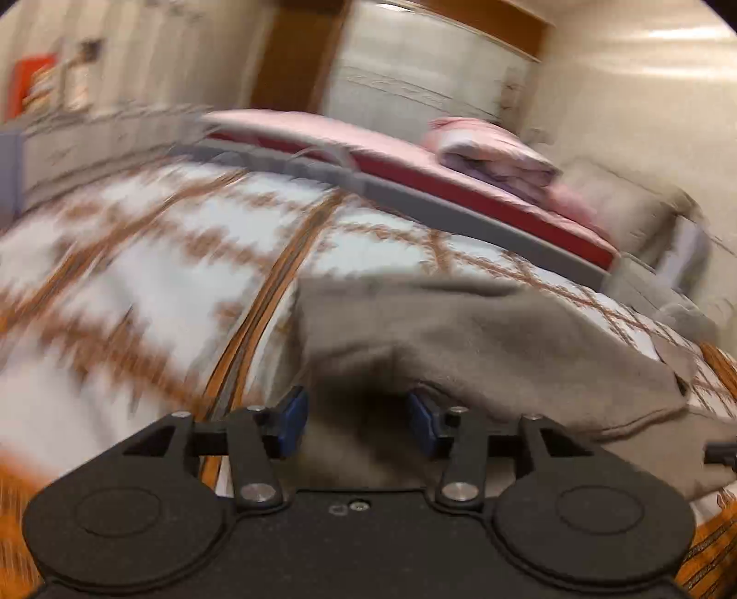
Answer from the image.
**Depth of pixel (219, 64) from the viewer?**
264.4 centimetres

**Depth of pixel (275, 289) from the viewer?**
33.0 centimetres

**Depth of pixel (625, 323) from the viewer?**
60.6 centimetres

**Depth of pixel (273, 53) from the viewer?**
323.8 centimetres

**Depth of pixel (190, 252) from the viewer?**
32.7 centimetres

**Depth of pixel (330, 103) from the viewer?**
335.9 centimetres

